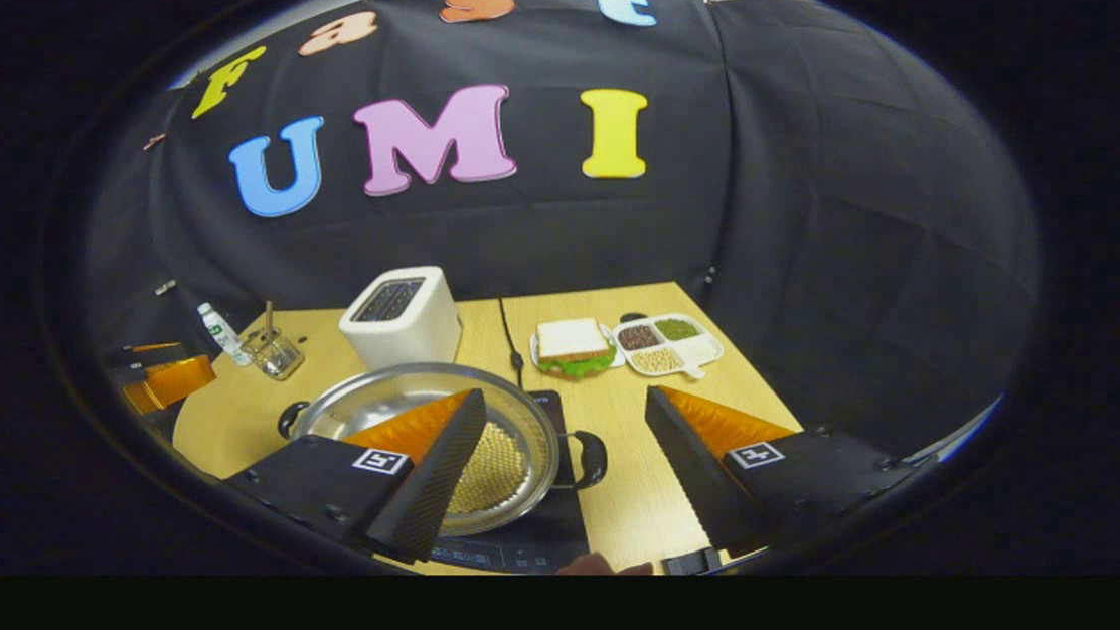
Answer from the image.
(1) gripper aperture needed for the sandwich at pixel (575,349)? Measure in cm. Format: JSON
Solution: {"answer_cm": 10.4}
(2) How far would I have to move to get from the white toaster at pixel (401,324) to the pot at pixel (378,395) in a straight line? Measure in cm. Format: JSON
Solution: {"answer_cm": 10.5}
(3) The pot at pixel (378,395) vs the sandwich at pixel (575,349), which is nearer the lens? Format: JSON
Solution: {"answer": "pot"}
